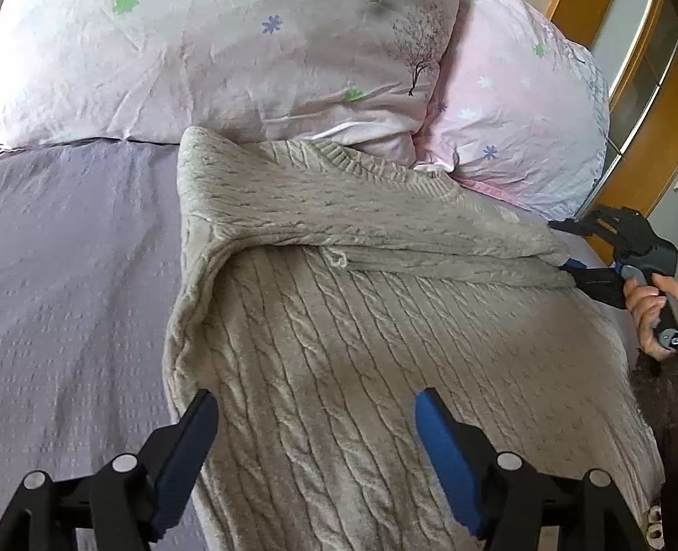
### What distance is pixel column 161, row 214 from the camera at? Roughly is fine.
22 centimetres

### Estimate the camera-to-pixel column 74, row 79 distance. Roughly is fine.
19 centimetres

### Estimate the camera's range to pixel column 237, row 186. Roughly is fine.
23 centimetres

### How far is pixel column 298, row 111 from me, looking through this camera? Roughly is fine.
31 centimetres

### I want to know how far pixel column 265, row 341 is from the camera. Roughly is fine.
16 centimetres

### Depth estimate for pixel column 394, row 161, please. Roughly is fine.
40 centimetres

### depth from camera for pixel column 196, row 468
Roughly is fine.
8 centimetres

